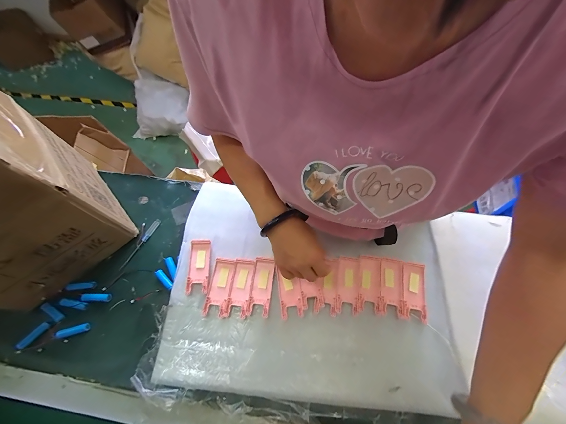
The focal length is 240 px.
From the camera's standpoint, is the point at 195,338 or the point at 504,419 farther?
the point at 195,338

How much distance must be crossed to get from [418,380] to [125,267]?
1.846 feet

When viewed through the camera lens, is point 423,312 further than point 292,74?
Yes

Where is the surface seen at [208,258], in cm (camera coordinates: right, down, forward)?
(-14.7, 9.2, 47.2)

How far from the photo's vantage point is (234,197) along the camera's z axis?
53.6 centimetres

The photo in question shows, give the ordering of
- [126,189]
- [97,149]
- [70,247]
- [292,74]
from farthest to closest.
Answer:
[97,149], [126,189], [70,247], [292,74]

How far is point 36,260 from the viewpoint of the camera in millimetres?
378

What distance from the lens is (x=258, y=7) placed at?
174mm

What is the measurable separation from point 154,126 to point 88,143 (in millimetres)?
631

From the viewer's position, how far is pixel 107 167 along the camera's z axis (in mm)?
1019

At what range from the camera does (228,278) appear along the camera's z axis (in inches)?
17.93

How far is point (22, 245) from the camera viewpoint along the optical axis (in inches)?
13.60

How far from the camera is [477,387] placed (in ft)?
0.943

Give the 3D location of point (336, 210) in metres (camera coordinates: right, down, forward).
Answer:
(0.063, -0.001, 0.285)

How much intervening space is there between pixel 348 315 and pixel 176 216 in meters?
0.406

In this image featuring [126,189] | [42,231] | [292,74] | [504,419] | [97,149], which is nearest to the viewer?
[292,74]

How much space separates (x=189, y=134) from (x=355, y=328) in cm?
92.2

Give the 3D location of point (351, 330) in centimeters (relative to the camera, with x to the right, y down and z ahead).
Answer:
(11.9, 20.5, 41.4)

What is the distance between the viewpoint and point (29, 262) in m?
0.372

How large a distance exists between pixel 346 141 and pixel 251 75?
106mm

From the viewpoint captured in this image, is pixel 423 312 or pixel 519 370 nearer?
pixel 519 370

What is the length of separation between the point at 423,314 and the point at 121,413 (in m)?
0.515

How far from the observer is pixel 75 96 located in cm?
183.4
